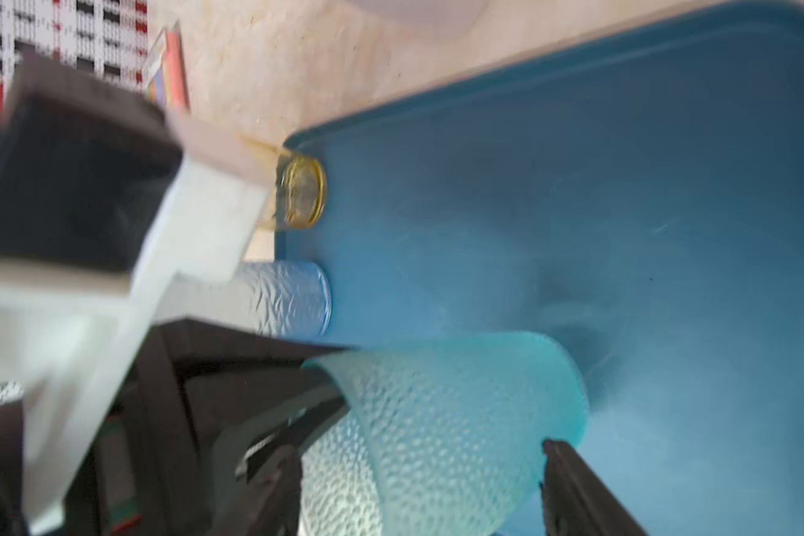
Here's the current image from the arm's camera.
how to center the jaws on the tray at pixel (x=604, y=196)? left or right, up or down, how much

Right by 3.8 in, up by 0.5 in

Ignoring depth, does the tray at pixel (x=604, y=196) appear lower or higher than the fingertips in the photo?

Higher

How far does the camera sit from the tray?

8.5 in

